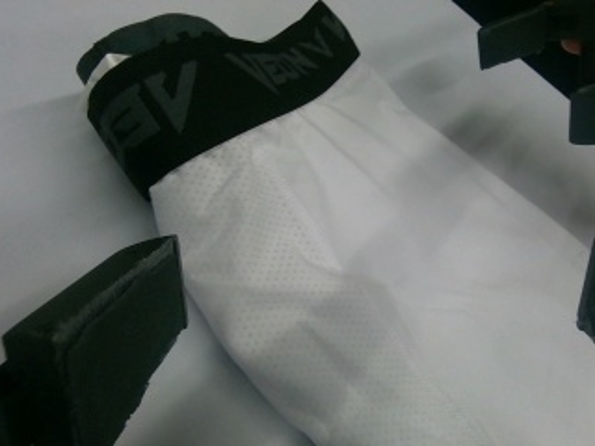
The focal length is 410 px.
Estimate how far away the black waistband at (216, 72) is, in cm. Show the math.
Actual size ≈ 3.4 cm
Opposite edges: (197, 38), (248, 126)
Size in the image = √((248 - 197)² + (126 - 38)²) = 102 px
Depth = focal length × actual size / size in the image = 410 × 3.4 / 102 = 13.7 cm
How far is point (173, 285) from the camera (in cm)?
7.8
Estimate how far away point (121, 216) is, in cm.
14.2
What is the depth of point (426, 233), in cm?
20.5
